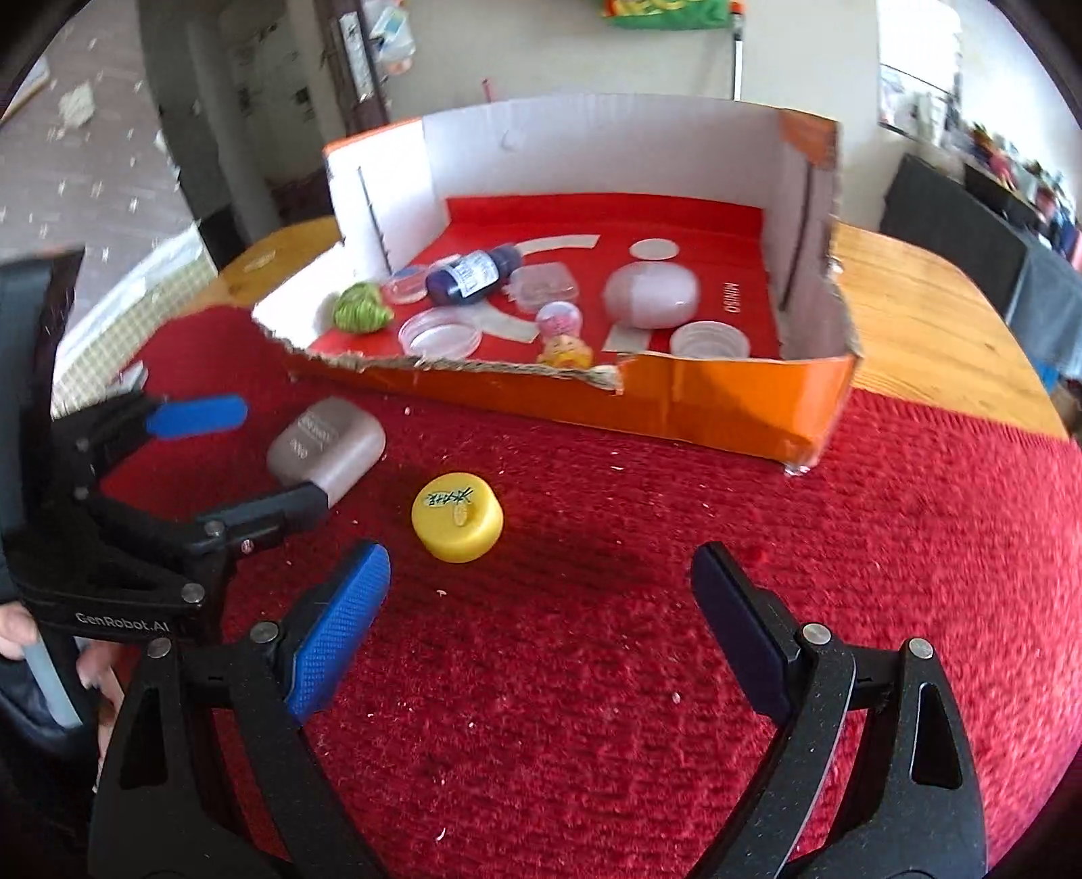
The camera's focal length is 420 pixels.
The real-world width of the yellow cap @ (456, 517) is close to 1.2 in.
The distance between the lens and the yellow cap @ (456, 517) is 5.4 in.
In the comparison between the red woven cloth @ (539, 709) and the torn orange cardboard box @ (569, 178), the closer to the camera is the red woven cloth.
